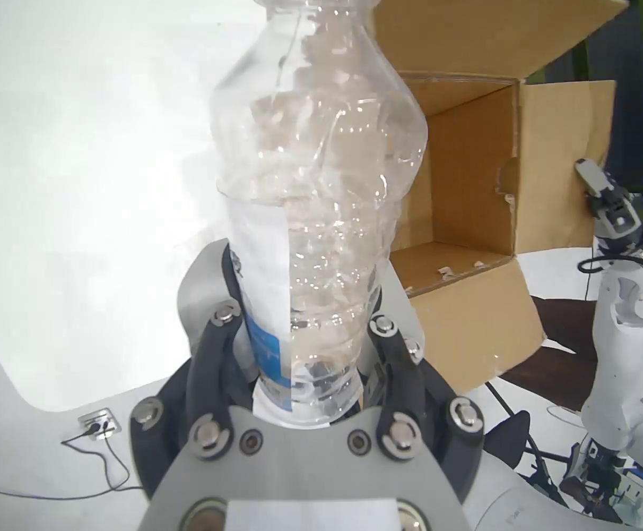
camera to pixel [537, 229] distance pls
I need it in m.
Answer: 0.358 metres
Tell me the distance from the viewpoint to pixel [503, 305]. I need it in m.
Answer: 0.339 metres
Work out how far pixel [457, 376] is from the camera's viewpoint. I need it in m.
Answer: 0.298 metres
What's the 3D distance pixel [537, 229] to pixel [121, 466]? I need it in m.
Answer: 1.546 metres
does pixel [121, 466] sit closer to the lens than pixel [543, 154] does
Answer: No
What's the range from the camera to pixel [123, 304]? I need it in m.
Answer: 0.325 metres
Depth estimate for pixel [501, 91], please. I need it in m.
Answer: 0.313 metres
